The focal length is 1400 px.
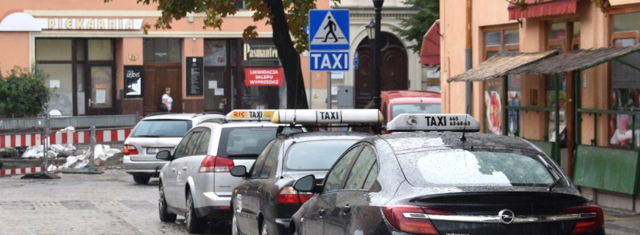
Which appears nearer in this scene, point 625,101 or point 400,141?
point 400,141

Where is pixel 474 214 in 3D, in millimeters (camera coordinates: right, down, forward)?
(954, 600, 8632)

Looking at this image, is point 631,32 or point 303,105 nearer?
point 631,32

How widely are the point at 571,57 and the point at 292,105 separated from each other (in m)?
6.30

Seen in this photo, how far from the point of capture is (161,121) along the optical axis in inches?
1143

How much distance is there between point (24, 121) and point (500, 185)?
27224 mm

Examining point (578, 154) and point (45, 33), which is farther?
point (45, 33)

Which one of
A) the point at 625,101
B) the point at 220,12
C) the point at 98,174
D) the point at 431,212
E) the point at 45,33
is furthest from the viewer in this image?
the point at 45,33

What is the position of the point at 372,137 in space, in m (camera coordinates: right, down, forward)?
(0.39, 0.15, 10.34)

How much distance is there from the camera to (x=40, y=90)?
1587 inches

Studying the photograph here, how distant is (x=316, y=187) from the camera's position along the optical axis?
1081cm

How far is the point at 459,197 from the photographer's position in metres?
8.66

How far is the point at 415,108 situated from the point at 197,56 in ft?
64.5

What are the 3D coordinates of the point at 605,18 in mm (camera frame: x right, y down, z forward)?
(4200, -1465, 20452)

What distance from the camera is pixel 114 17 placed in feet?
156

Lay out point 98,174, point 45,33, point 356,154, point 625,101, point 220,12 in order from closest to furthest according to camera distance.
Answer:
1. point 356,154
2. point 625,101
3. point 220,12
4. point 98,174
5. point 45,33

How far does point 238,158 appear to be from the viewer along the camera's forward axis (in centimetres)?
1730

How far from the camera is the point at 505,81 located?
24.8m

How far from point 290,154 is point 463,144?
4.49m

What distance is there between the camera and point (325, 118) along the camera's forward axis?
16795 mm

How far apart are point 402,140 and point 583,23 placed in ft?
39.8

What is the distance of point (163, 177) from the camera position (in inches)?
763

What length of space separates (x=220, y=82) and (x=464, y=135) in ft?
129
